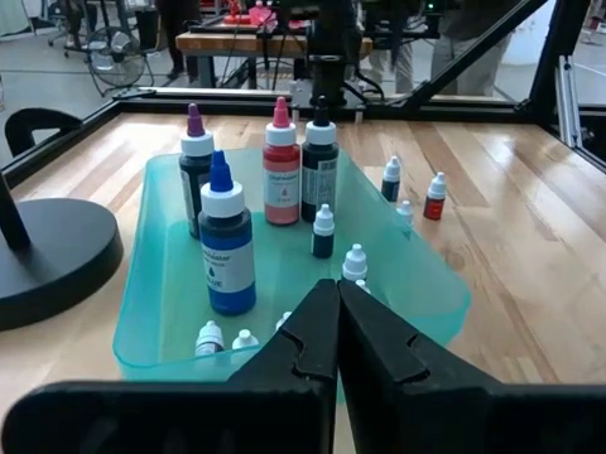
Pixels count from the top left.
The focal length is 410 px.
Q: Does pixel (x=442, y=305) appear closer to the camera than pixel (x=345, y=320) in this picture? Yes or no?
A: No.
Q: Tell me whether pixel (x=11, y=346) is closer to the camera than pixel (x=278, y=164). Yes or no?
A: Yes.
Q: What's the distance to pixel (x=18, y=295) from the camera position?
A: 278mm.
